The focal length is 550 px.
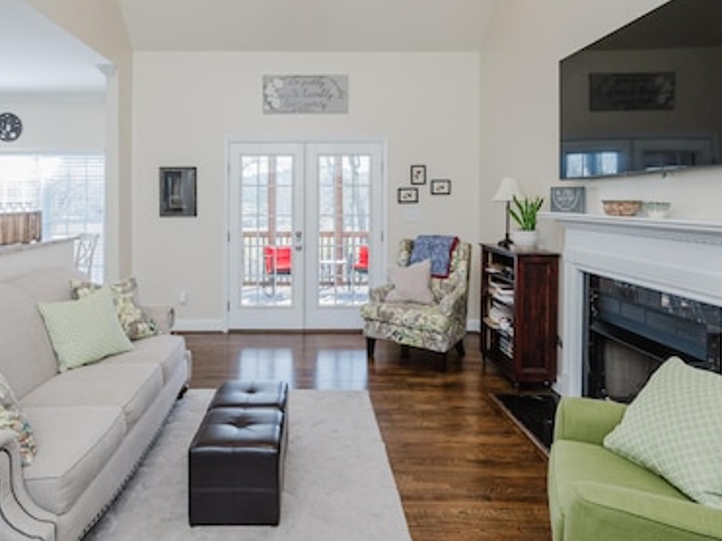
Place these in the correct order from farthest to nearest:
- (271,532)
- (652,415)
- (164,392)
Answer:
(164,392) → (271,532) → (652,415)

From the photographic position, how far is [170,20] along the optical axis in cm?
539

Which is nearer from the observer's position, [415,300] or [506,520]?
[506,520]

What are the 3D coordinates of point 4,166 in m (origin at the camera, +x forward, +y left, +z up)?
(7.53, 4.98, 1.47)

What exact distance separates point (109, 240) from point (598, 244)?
173 inches

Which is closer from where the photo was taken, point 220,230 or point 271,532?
point 271,532

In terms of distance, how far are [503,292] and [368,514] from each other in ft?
8.29

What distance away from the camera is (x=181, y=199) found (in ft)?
19.4

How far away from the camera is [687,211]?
2.76 metres

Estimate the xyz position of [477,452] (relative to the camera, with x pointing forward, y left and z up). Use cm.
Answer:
(323, -66, -102)

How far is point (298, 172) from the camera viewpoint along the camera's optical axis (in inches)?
235

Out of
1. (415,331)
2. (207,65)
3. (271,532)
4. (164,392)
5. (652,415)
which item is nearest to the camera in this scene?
(652,415)

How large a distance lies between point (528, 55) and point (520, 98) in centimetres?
36

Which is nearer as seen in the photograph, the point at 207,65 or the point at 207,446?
the point at 207,446

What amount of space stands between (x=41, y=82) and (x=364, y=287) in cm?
453

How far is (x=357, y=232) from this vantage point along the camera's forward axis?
241 inches

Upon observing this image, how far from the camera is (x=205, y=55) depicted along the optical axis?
5.78m

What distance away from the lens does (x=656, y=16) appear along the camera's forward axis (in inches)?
107

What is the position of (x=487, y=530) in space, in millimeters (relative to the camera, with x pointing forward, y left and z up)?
(2469, -540, -1107)

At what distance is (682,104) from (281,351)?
391 centimetres

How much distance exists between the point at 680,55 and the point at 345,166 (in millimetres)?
3856

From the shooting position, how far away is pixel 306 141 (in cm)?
594

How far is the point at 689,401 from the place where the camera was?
76.3 inches
